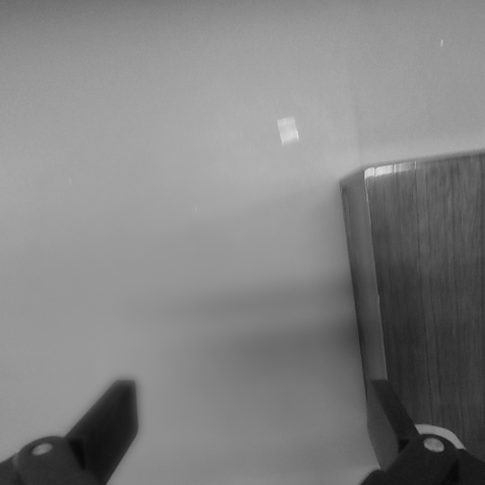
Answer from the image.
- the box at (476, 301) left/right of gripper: right
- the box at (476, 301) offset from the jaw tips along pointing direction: 7 inches
